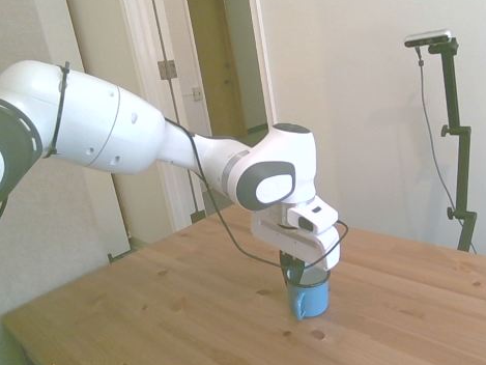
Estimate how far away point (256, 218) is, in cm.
82.6
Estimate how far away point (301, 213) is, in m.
0.72
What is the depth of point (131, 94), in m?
0.51
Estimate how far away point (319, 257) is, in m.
0.74
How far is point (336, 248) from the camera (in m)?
0.74
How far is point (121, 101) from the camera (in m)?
0.49
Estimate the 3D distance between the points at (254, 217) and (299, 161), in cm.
19.7
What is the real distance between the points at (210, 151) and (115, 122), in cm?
23.9
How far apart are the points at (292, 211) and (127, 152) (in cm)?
31.7
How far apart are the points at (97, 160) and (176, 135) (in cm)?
17.8
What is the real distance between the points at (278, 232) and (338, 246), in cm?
12.4
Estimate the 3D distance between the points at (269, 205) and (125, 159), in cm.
24.5
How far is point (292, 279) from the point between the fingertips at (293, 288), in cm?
3.6
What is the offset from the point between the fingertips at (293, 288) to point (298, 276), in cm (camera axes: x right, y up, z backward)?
1.1, 3.2, 2.2
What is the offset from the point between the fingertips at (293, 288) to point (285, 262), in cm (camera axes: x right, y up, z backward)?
-1.6, 5.9, 2.4
